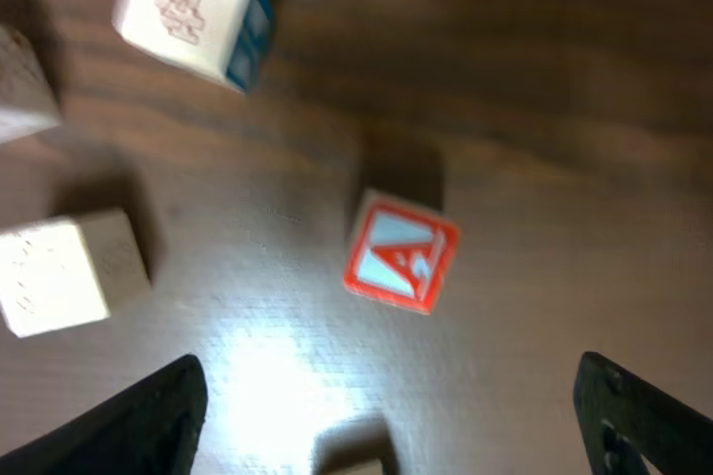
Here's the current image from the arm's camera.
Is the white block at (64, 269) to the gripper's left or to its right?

left

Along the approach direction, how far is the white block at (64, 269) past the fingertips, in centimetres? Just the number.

4.0

